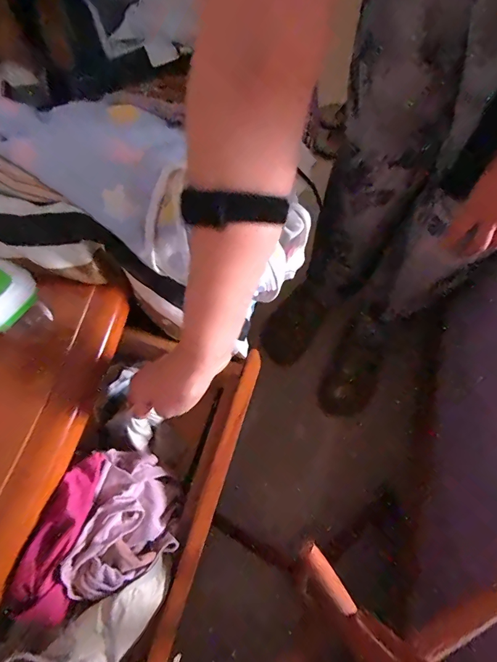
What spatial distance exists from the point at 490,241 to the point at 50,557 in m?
0.580

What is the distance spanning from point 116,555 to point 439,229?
52.3cm

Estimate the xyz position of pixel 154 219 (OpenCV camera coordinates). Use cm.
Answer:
(-9.1, -10.8, 37.6)

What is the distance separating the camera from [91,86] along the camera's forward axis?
1.462 ft

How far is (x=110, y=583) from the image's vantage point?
0.348 m

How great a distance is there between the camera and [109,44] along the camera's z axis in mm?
440

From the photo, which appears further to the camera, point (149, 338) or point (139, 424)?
point (149, 338)

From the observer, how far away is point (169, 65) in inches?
17.33

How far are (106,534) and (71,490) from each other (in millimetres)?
53

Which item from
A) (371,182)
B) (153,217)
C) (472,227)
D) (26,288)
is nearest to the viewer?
(26,288)

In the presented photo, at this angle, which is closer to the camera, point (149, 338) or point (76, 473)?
point (76, 473)

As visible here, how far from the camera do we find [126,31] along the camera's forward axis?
43.4 cm

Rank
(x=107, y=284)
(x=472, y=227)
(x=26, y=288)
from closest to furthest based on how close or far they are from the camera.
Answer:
(x=26, y=288) → (x=107, y=284) → (x=472, y=227)

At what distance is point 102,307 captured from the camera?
0.418 meters

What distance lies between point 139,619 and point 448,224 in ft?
1.819

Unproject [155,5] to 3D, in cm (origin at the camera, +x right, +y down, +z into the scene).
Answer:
(-9.8, -34.5, 41.1)

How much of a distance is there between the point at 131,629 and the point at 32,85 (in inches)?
23.41

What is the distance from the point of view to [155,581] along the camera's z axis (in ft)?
1.219

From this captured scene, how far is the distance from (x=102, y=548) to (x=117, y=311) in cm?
23.1

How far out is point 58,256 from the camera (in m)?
0.388

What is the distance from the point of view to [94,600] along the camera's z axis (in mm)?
344

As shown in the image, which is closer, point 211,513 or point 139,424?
point 211,513

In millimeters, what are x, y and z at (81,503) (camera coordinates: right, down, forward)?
(-158, 164, 367)
